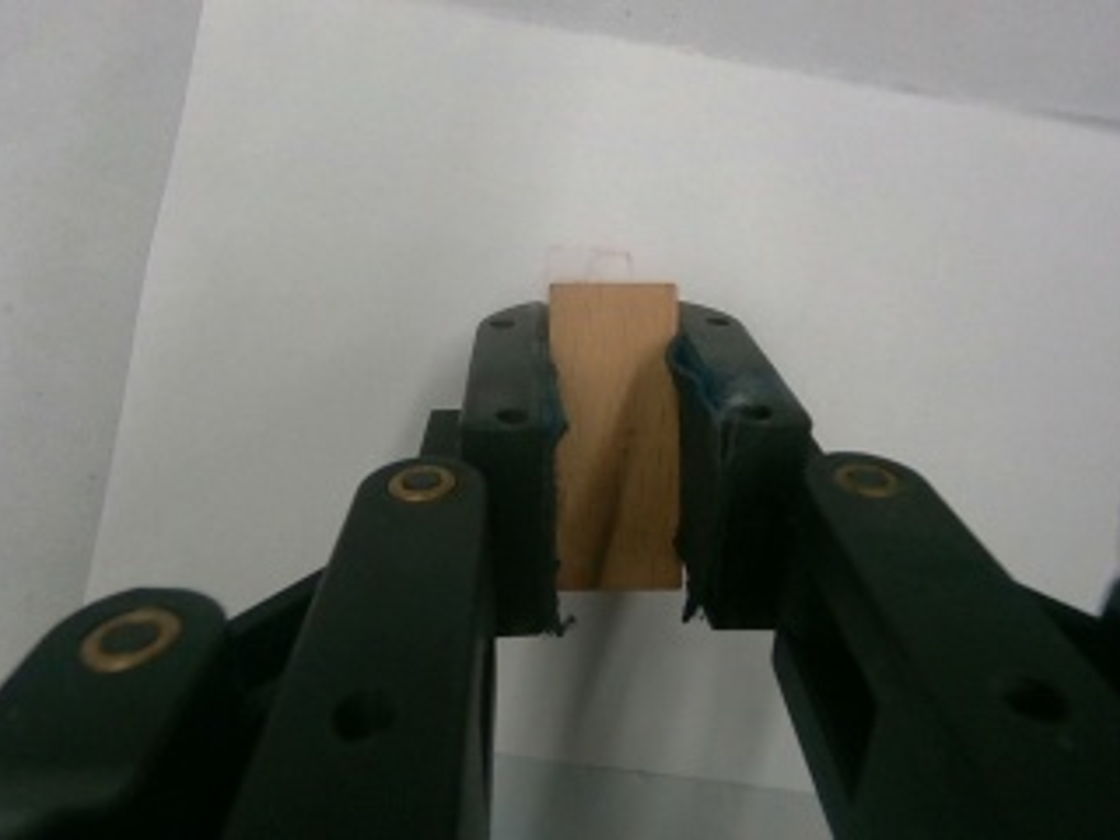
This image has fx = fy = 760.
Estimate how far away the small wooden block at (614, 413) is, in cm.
9.9
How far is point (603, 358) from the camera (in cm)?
9.7
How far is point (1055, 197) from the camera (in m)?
0.12
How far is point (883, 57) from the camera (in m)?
0.12
